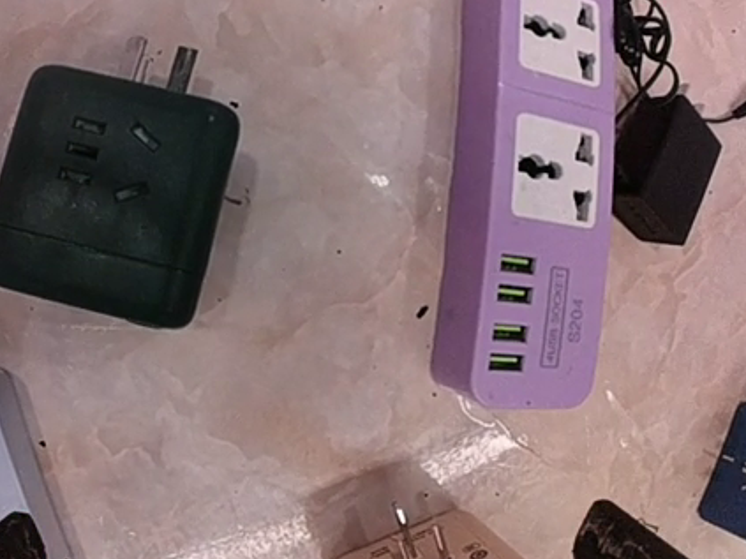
**Question:** If the gripper closed right now aiming at the black cube adapter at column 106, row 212, on which side of the gripper, from the camera's view, would the black cube adapter be left behind, left or right?
A: right
B: left
**Answer:** B

**Question:** If this photo were rotated 90 degrees counterclockwise, would the purple power strip end up below or above the black cube adapter?
A: below
B: above
**Answer:** B

**Question:** If the camera panned right, would the purple power strip's distance from the centre of the view grow?
A: yes
B: no
**Answer:** B

